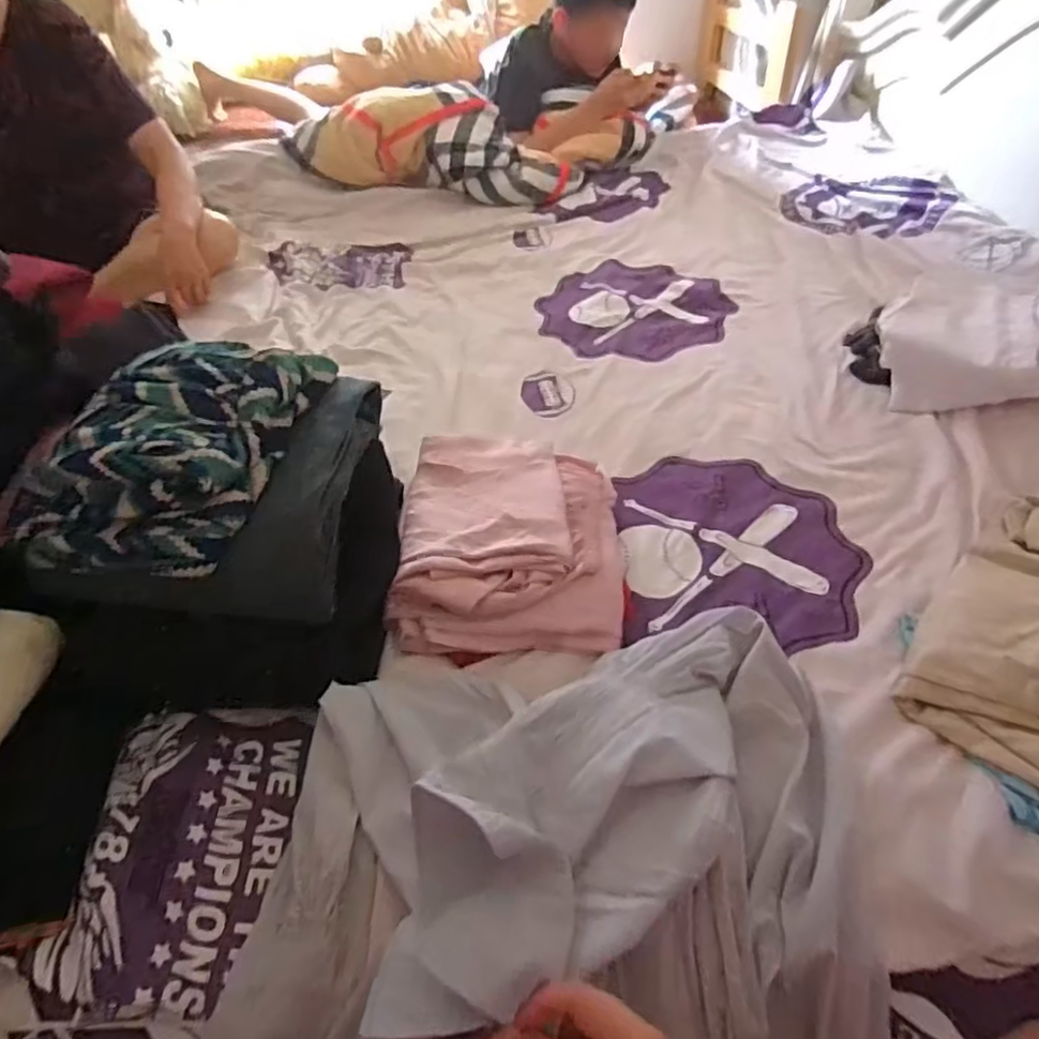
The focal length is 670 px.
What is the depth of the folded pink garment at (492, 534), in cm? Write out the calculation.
Edges: (388, 595), (624, 594)
Real span ≈ 25.3 cm
Span in pixels = sqrt((624 - 388)^2 + (595 - 594)^2) = 236 px
Distance = focal length * real span / span in pixels = 670 * 25.3 / 236 = 71.8 cm
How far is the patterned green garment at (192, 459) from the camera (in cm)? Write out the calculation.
Edges: (7, 542), (336, 365)
Real span ≈ 33.2 cm
Span in pixels = sqrt((336 - 7)^2 + (542 - 365)^2) = 374 px
Distance = focal length * real span / span in pixels = 670 * 33.2 / 374 = 59.5 cm
